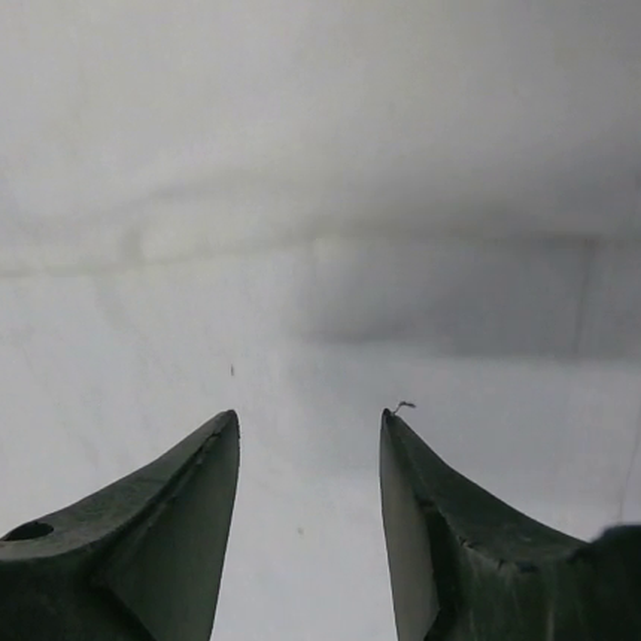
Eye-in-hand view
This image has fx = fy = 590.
**Question:** If I wanted my jaws lined up with the cream-white cloth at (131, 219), how far would I slide sideways?
A) 5.0 centimeters right
B) 5.0 centimeters left
**Answer:** B)

**Question:** In the direction the gripper is pointing, how far off is the cream-white cloth?
A) 2.5 centimeters
B) 5.1 centimeters
**Answer:** B)

